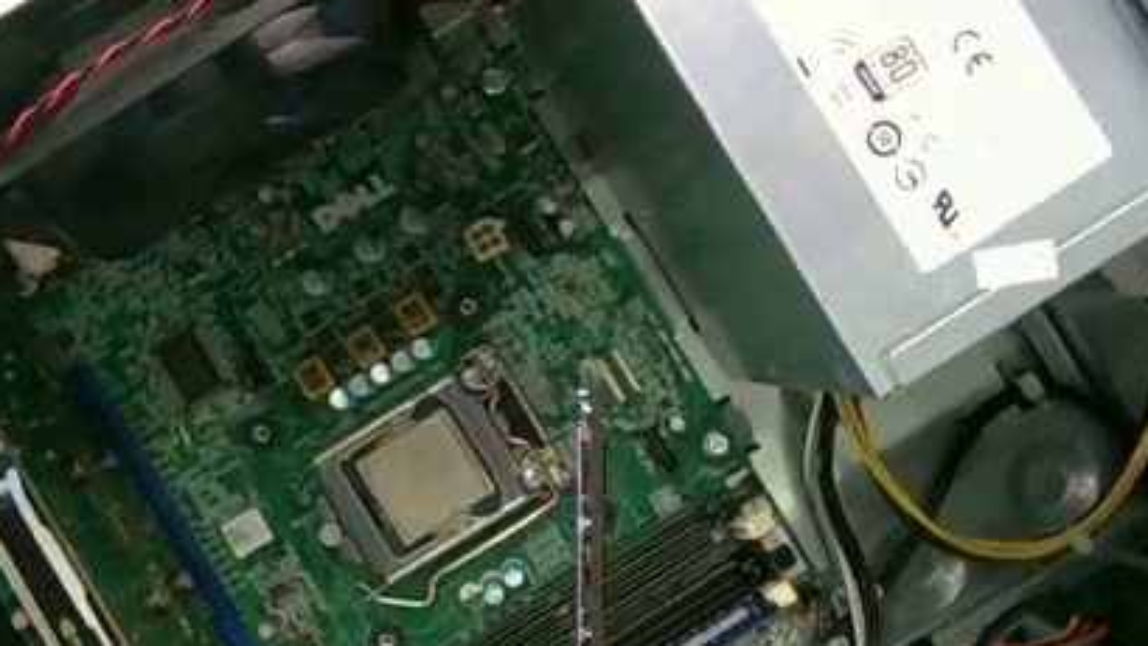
distance from the CPU socket at column 425, row 481 to the green motherboard at column 282, row 425? Use a full sentence.
A string stretched from the CPU socket at column 425, row 481 to the green motherboard at column 282, row 425 would measure 0.048 meters.
Can you tell how far the green motherboard at column 282, row 425 is from the camera? Use a full sentence.
Along the camera's viewing axis, the green motherboard at column 282, row 425 is 0.343 meters out.
Does the CPU socket at column 425, row 481 fit in 0.03 meters of space side to side? Write 1 for yes and 0 for no.
0
